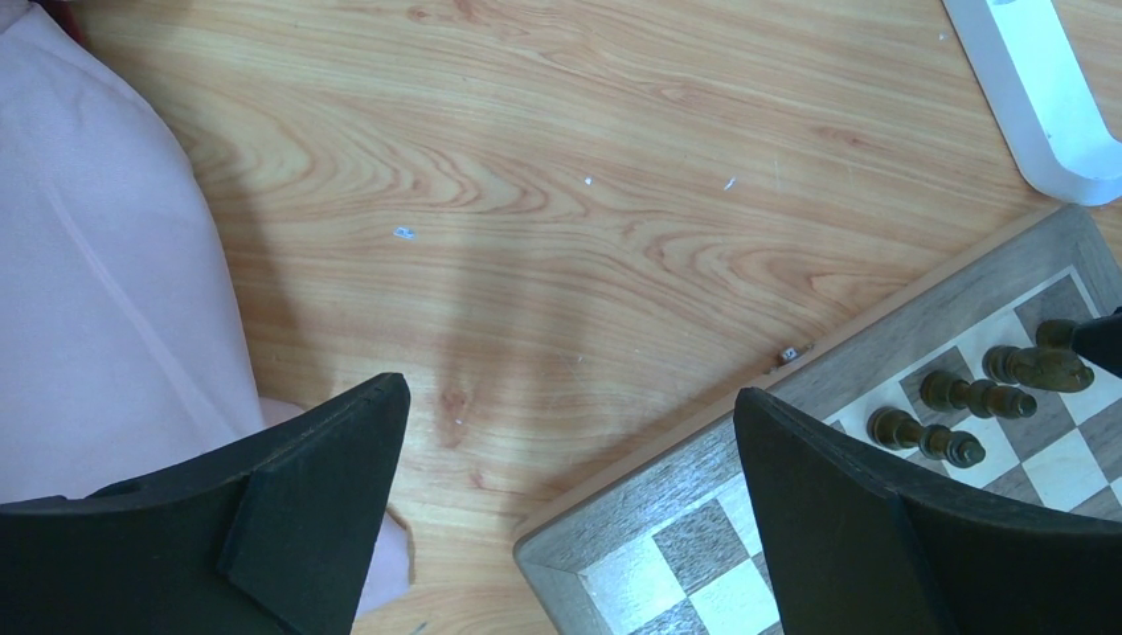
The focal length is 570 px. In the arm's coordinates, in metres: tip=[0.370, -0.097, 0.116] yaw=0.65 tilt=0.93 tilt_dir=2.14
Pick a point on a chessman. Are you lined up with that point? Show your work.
Chessman: pixel (1045, 367)
Going straight down, the gripper lands at: (547, 376)
Offset right in the picture ~ 0.186 m
Offset up in the picture ~ 0.009 m
Picture right, in the arm's axes = (cos(yaw), sin(yaw)) = (cos(0.65), sin(0.65)) = (0.796, 0.605)
Picture up, in the arm's axes = (-sin(yaw), cos(yaw)) = (-0.605, 0.796)
Move = offset right * picture right + offset up * picture up = 0.186 * (0.796, 0.605) + 0.009 * (-0.605, 0.796) = (0.143, 0.120) m
Goal = tip + move = (0.370, -0.097) + (0.143, 0.120) = (0.513, 0.023) m
Distance to move = sqrt(0.143**2 + 0.120**2) = 0.187 m
Lined up (within 0.02 m)? 0.187 >= 0.02, so no
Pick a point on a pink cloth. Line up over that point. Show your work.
Pink cloth: pixel (126, 376)
Going straight down, the gripper lands at: (547, 376)
Offset right in the picture ~ -0.142 m
Offset up in the picture ~ 0.000 m
Picture right, in the arm's axes = (cos(yaw), sin(yaw)) = (cos(0.65), sin(0.65)) = (0.796, 0.605)
Picture up, in the arm's axes = (-sin(yaw), cos(yaw)) = (-0.605, 0.796)
Move = offset right * picture right + offset up * picture up = -0.142 * (0.796, 0.605) + 0.000 * (-0.605, 0.796) = (-0.113, -0.086) m
Goal = tip + move = (0.370, -0.097) + (-0.113, -0.086) = (0.257, -0.183) m
Distance to move = sqrt((-0.113)**2 + (-0.086)**2) = 0.142 m
Lined up before the move (within 0.02 m)? 0.142 >= 0.02, so no
